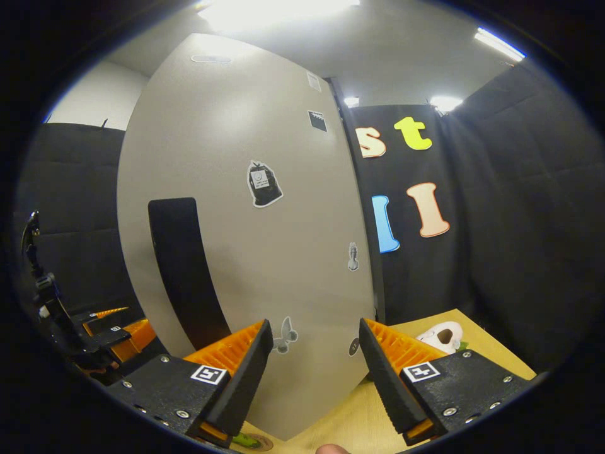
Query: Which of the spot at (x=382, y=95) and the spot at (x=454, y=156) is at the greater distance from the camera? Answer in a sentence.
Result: The spot at (x=382, y=95) lies farther out.
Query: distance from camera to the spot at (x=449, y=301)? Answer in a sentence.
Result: It's roughly 27.5 inches from the lens.
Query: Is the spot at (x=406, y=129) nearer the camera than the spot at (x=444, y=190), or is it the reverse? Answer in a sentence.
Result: That would be the spot at (x=444, y=190).
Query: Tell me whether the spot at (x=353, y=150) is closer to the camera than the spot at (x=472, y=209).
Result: Yes.
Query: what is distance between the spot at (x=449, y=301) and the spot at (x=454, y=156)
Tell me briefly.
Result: ~33.8 inches
